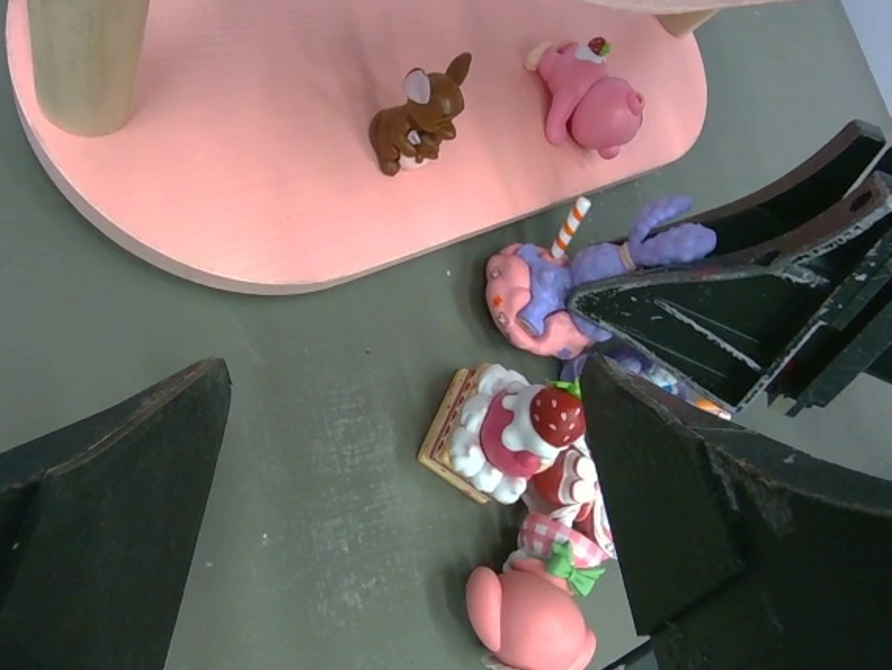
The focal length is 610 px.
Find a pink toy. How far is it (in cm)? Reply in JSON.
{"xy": [530, 620], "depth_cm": 22.7}
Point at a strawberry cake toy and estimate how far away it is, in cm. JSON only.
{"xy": [508, 426], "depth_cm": 22.6}
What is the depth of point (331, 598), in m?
0.228
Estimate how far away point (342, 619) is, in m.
0.228
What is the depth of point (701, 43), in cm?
46.1
